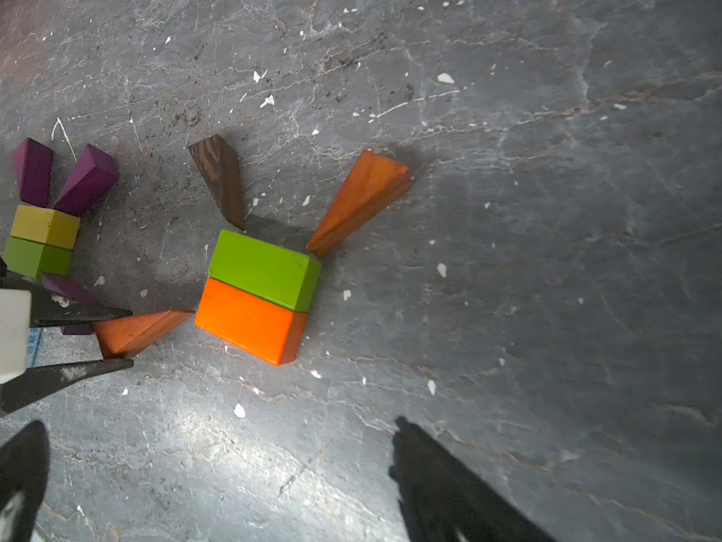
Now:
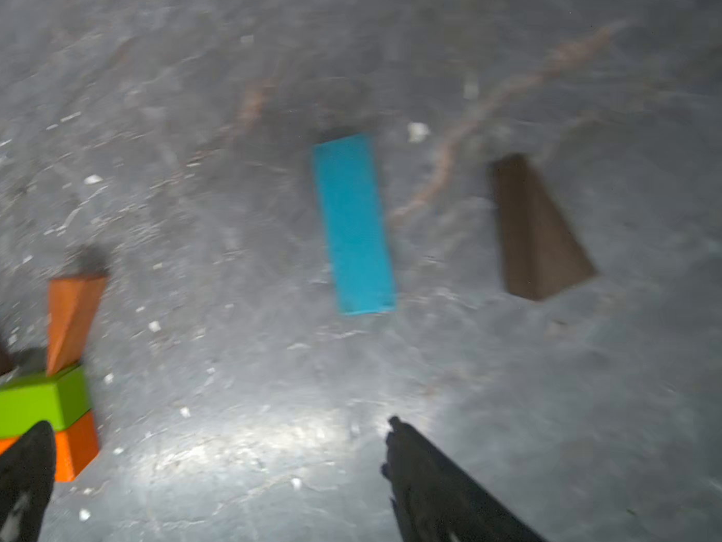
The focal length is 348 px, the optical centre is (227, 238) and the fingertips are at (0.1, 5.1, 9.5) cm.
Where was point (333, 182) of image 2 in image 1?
out of view
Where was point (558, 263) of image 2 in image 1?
out of view
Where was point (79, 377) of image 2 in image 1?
[317, 273]
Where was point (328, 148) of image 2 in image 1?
out of view
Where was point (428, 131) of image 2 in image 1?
out of view
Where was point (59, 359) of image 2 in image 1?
[321, 239]
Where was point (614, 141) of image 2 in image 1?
out of view
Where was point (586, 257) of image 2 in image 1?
out of view
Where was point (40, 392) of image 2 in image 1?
[289, 258]
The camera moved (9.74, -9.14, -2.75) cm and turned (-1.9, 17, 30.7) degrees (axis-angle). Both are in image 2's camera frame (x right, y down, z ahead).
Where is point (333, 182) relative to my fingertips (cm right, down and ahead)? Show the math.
Match in image 1: out of view, so can't triangulate
Depth by eye: about 19.6 cm
Right of the camera: about 5.9 cm
Down from the camera: about -3.0 cm
From the fingertips = (right, down, depth) - fingertips = (5.9, -3.0, 19.6) - (0.1, 5.1, 9.5) = (5.8, -8.1, 10.1) cm
Would closing now pinch that exact spot? no
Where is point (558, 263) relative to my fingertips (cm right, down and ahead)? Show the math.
Match in image 1: out of view, so can't triangulate
Depth by eye: about 15.7 cm
Right of the camera = (x - centre x) * depth / focal length = (558 - 227) * 15.7 / 348 = 14.9 cm
Down from the camera = (y - centre y) * depth / focal length = (263 - 238) * 15.7 / 348 = 1.1 cm
From the fingertips = (right, down, depth) - fingertips = (14.9, 1.1, 15.7) - (0.1, 5.1, 9.5) = (14.8, -4.0, 6.2) cm
Would closing now pinch that exact spot? no
